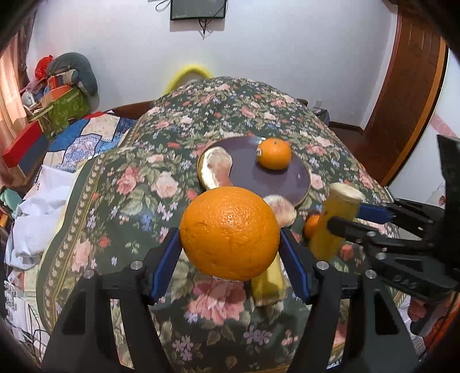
Q1. What is the position of the peeled pomelo wedge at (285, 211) in centimetres, measured from the camera along the axes x right, y down, z forward?
A1. (6.7, 3.4, 21.0)

